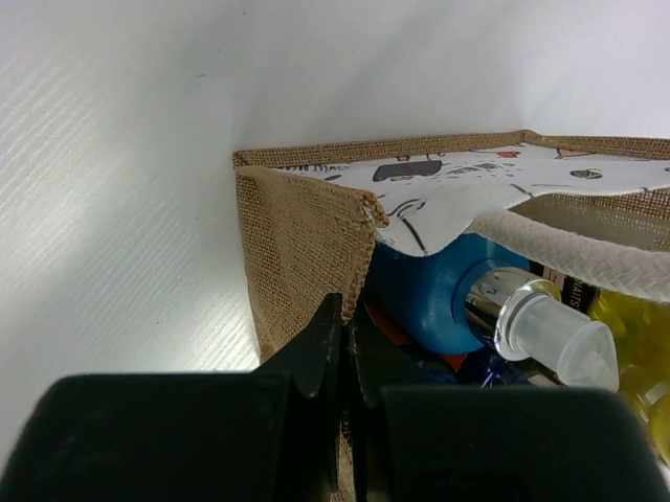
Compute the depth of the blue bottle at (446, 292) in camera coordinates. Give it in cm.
That's 13.5 centimeters.

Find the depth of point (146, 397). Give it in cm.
Depth: 3.3 centimeters.

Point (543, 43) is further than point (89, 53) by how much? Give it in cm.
The gap is 8.9 centimeters.

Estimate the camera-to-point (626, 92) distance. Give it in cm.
It's roughly 32.6 centimeters from the lens.

